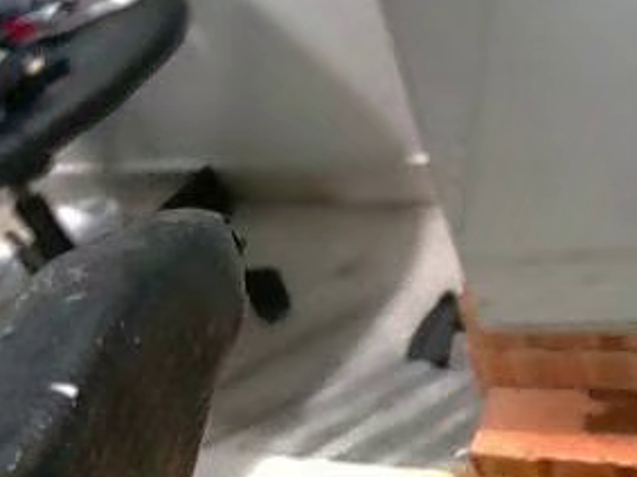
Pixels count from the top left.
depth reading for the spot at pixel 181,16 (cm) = 117.8
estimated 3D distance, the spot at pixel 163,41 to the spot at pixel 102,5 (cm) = 8.2
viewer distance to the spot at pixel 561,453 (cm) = 95.0
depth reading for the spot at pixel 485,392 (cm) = 105.5
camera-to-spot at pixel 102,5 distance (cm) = 114.3
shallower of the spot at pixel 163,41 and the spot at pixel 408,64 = spot at pixel 408,64
